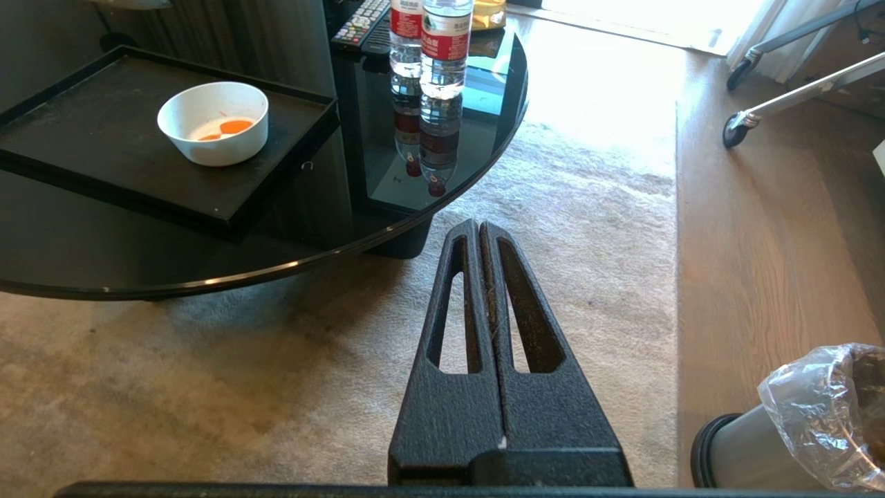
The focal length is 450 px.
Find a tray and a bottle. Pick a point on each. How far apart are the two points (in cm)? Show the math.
Tray: at (84, 142), depth ≈ 52.6 cm
Bottle: at (440, 45), depth ≈ 56.8 cm
Difference across the image ≈ 44.7 cm
Depth difference = 56.8 − 52.6 = 4.2 cm
Straight-line distance = √(difference across the image² + depth difference²) = √(44.7² + 4.2²) = 44.9 cm
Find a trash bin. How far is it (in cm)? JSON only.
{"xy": [803, 443], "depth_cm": 50.7}
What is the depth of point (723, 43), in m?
1.691
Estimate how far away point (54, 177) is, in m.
0.490
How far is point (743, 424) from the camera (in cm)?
69.2
